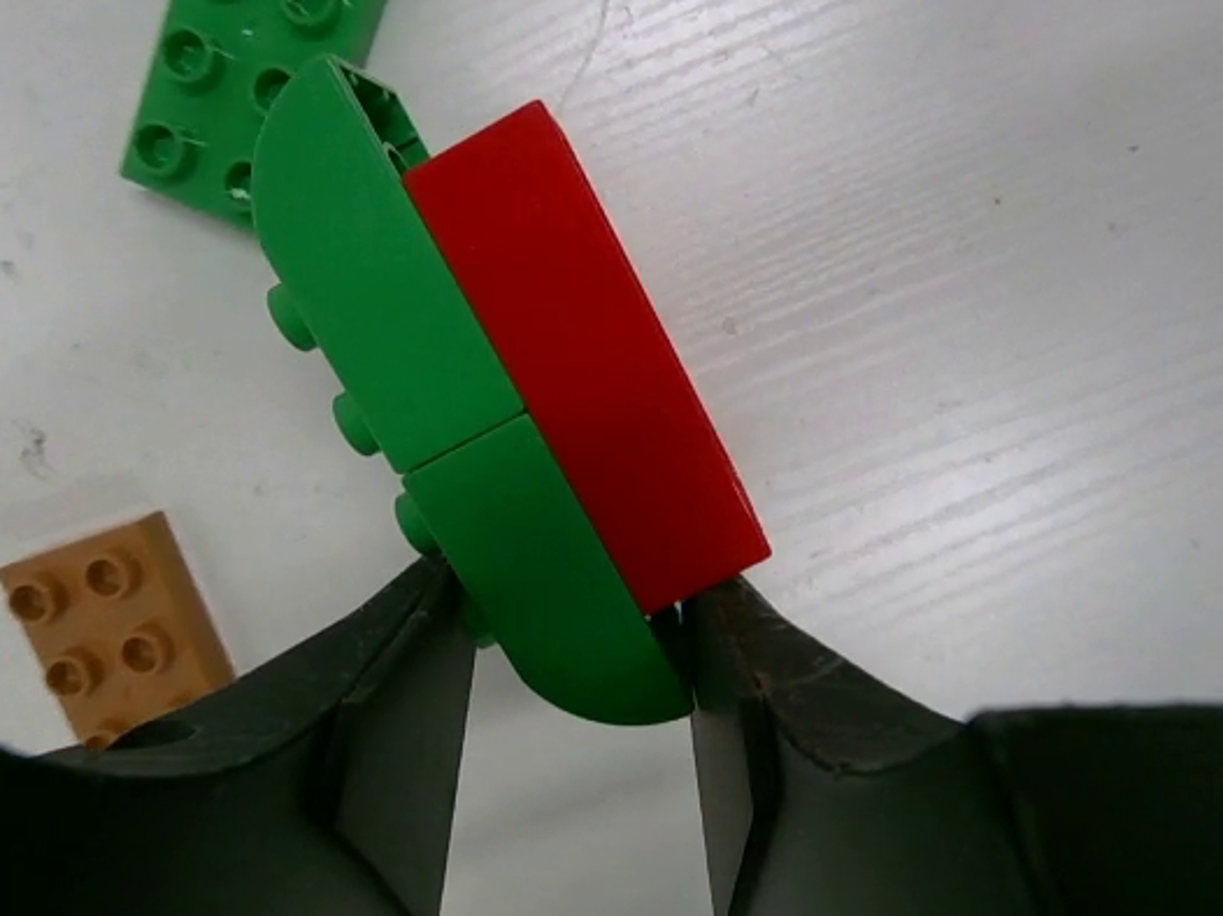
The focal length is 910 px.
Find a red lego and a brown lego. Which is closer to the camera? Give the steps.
Red lego: pixel (594, 347), depth ~ 10.8 cm
Brown lego: pixel (112, 626), depth ~ 17.4 cm
Comparison: 10.8 < 17.4
Closer to the camera: red lego
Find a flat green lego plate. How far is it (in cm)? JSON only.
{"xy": [256, 33], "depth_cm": 15.1}
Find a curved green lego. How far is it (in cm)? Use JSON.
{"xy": [433, 440], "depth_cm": 11.2}
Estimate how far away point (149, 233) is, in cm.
16.7
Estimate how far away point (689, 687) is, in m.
0.122
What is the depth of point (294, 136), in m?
0.105
